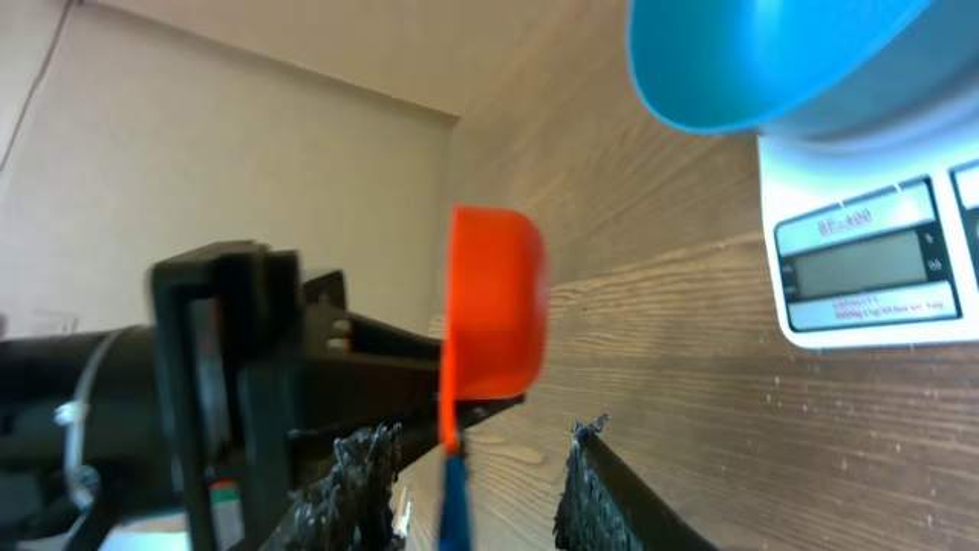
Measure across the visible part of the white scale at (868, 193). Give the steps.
True span: about 8.9 cm
Opposite edges: (869, 131), (881, 344)
Span in the image = sqrt((881 - 869)^2 + (344 - 131)^2) = 213 px
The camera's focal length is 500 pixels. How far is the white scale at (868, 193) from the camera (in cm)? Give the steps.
Depth = focal length * true span / span in the image = 500 * 8.9 / 213 = 20.9 cm
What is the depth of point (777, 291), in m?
0.247
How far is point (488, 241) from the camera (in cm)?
14.1
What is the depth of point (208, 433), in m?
0.123
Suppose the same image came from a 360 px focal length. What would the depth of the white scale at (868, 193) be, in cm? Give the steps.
Depth = focal length * true span / span in the image = 360 * 8.9 / 213 = 15.0 cm
